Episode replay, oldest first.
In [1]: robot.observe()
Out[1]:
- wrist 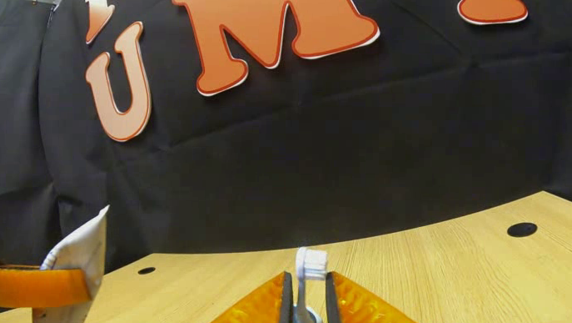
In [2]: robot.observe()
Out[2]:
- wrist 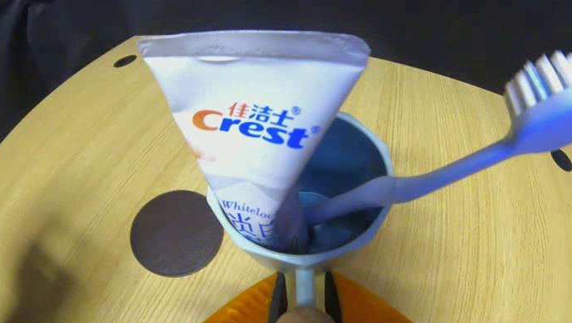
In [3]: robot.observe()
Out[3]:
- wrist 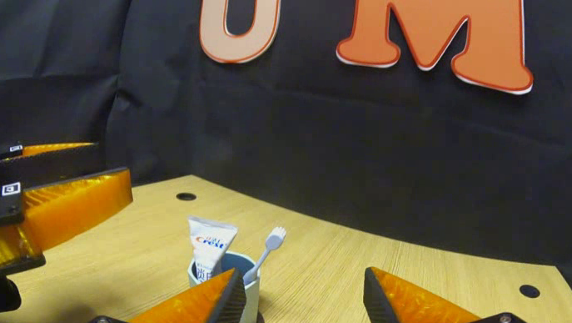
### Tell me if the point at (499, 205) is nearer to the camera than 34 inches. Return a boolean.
true

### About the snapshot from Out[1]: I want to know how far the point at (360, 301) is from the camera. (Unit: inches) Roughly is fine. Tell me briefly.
Approximately 4 inches.

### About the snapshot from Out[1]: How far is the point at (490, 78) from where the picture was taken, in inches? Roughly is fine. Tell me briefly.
About 14 inches.

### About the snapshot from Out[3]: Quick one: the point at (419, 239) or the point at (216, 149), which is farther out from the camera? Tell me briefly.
the point at (216, 149)

